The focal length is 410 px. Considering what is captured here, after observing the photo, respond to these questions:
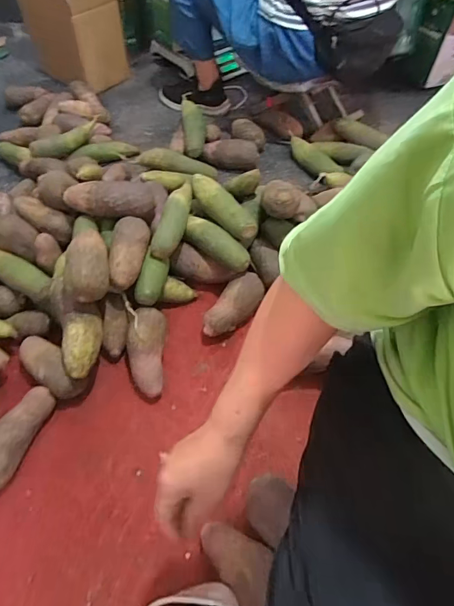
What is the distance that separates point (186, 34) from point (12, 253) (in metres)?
0.907

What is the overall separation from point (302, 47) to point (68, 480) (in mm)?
1050

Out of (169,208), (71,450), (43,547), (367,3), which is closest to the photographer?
(43,547)

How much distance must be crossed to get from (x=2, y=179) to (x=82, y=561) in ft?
3.141

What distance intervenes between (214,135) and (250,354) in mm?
938

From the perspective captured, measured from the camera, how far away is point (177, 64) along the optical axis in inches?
55.22

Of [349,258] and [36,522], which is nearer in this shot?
[349,258]

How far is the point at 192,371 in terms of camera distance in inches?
31.07

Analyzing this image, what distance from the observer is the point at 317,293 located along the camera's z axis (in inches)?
11.76

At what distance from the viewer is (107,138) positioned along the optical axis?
113.8 cm

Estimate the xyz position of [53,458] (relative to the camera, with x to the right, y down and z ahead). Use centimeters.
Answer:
(-29.2, 25.4, 68.8)

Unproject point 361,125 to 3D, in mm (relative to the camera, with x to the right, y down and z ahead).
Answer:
(374, -507, 1150)

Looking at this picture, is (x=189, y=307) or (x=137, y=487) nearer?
(x=137, y=487)

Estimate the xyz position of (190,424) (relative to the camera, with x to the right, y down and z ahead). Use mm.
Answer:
(-69, 204, 737)

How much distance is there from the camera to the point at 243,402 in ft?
1.313

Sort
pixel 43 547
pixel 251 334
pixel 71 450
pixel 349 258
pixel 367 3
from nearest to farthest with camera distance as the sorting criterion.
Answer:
1. pixel 349 258
2. pixel 251 334
3. pixel 43 547
4. pixel 71 450
5. pixel 367 3

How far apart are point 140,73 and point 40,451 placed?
4.525 ft

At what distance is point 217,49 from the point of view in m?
1.395

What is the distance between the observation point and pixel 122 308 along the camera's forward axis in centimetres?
78.2

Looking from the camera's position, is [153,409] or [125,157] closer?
[153,409]

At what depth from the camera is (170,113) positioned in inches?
50.91

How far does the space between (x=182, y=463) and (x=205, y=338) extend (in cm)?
41.5

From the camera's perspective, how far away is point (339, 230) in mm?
262
